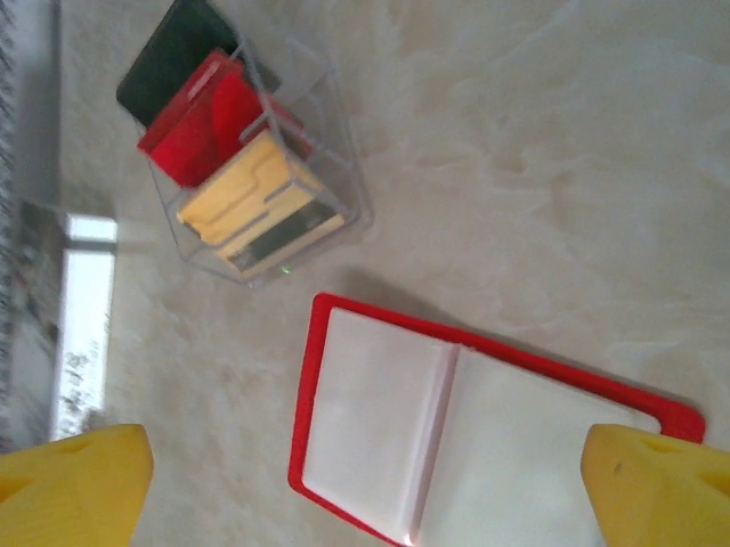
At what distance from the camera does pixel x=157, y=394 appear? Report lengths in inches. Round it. That's 15 in.
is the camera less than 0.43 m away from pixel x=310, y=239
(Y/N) Y
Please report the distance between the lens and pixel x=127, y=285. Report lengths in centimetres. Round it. Depth: 41 cm.
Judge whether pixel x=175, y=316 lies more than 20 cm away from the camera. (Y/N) Y
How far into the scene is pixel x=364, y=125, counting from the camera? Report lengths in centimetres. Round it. I'd estimate 23 cm.
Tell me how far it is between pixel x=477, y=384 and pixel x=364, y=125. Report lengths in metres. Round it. It comes to 0.14 m.
